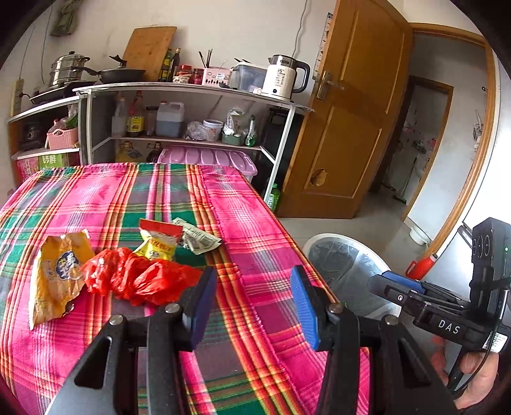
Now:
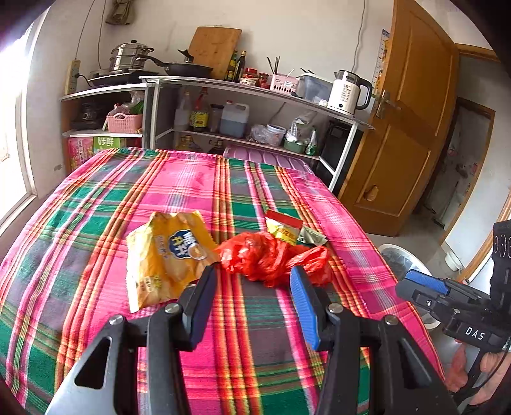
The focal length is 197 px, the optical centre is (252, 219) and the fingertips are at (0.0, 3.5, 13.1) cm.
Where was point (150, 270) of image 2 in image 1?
[38, 292]
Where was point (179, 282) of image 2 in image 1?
[60, 302]
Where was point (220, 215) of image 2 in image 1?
[109, 229]
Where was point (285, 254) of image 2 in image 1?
[131, 273]
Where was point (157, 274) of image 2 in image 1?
[42, 296]
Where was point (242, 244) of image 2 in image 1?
[96, 264]
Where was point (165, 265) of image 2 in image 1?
[50, 287]
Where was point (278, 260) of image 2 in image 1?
[124, 279]
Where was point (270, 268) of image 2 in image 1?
[120, 288]
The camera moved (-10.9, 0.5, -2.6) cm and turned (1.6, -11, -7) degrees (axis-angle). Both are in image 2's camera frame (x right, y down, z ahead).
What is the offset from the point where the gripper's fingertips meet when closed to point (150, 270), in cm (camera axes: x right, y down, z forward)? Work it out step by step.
Match in image 1: (38, 292)
Lens distortion: too large to triangulate
Depth: about 15.6 cm
Right of the camera: about -9.2 cm
Down from the camera: about 4.6 cm
From the fingertips = (right, down, depth) - fingertips = (-9.2, 4.6, 15.6) - (0.0, 3.5, 13.1) = (-9.2, 1.1, 2.5) cm
Would the fingertips close on that exact spot? no
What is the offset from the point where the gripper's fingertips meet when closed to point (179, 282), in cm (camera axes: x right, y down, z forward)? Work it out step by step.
Match in image 1: (60, 302)
Lens distortion: too large to triangulate
Depth: about 16.9 cm
Right of the camera: about -6.9 cm
Down from the camera: about 5.9 cm
From the fingertips = (right, down, depth) - fingertips = (-6.9, 5.9, 16.9) - (0.0, 3.5, 13.1) = (-6.9, 2.4, 3.8) cm
Would the fingertips close on that exact spot? no
